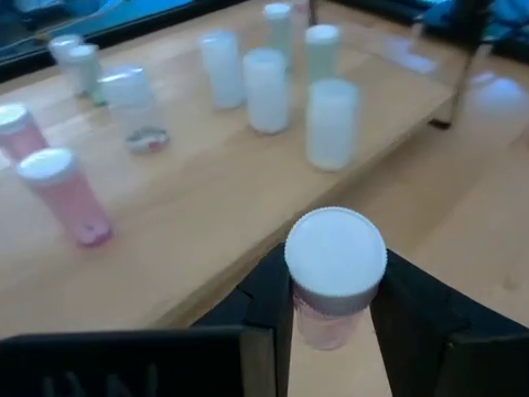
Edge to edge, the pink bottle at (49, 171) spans 0.025 m.
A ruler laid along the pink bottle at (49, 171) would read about 0.067 m.
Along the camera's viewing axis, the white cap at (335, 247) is 0.093 m out.
